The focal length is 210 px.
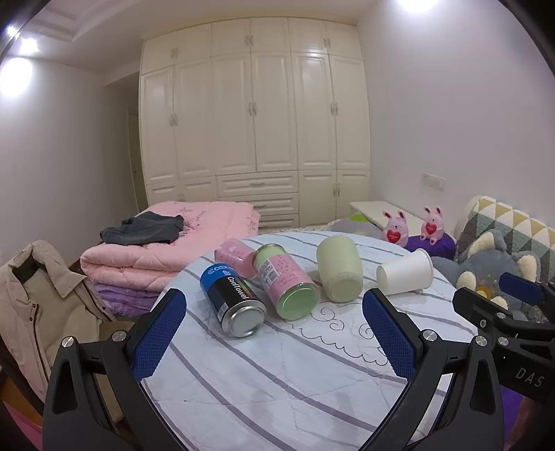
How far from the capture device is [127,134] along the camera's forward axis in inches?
108.50

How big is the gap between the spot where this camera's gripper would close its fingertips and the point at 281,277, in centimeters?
16.4

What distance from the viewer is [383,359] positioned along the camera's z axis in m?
0.20

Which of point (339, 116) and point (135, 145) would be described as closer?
point (339, 116)

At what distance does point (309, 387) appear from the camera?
17.8cm

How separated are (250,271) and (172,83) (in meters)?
2.16

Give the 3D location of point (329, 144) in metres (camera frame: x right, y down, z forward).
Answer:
(0.548, -0.821, 1.931)

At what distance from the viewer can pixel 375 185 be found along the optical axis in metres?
1.97

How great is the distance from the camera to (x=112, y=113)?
2.21 meters

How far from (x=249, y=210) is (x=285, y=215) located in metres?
0.69

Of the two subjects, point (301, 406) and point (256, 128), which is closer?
point (301, 406)

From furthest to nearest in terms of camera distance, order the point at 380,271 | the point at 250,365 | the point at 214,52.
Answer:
the point at 214,52, the point at 380,271, the point at 250,365

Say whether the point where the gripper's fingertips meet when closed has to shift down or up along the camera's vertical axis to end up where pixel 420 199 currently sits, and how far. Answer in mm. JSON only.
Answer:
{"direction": "up", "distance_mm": 246}

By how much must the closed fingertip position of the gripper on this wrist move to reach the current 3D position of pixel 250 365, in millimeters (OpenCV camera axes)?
(-26, 123, 80)

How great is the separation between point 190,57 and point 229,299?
2.31 m

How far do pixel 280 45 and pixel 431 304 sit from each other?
2.32 metres

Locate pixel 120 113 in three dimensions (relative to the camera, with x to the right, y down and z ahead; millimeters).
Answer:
(-2457, -1852, 2420)

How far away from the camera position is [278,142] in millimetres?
1899

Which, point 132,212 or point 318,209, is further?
point 132,212

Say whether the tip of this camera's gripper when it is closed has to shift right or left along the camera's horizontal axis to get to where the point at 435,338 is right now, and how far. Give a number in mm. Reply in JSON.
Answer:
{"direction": "right", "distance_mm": 64}

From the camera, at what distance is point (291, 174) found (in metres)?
2.01

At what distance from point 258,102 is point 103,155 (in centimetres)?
231.7

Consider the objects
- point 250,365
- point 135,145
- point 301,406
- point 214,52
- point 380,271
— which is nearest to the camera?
point 301,406

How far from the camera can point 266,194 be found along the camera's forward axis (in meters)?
2.06

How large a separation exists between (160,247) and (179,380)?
814 millimetres

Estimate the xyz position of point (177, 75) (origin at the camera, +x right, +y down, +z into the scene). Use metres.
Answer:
(-0.946, -1.518, 1.569)

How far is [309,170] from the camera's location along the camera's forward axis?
200.8cm
